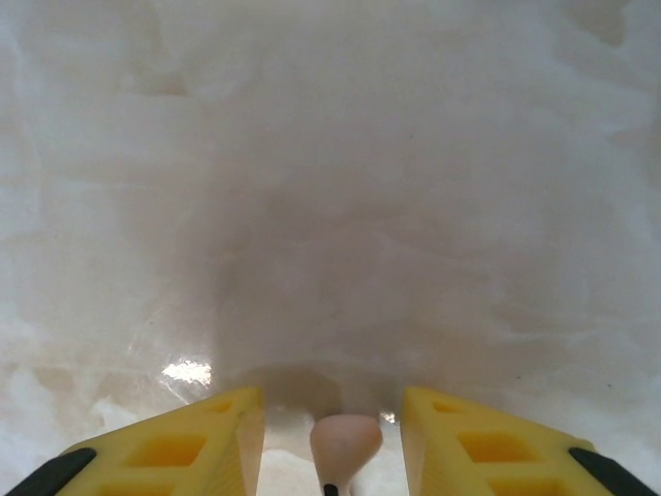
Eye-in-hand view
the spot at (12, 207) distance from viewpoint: 9 centimetres
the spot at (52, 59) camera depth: 8 centimetres
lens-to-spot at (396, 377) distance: 9 centimetres
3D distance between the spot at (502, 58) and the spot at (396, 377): 7 centimetres
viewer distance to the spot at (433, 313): 9 centimetres
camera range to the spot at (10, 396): 10 centimetres
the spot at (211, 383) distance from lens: 10 centimetres
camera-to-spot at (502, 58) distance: 8 centimetres
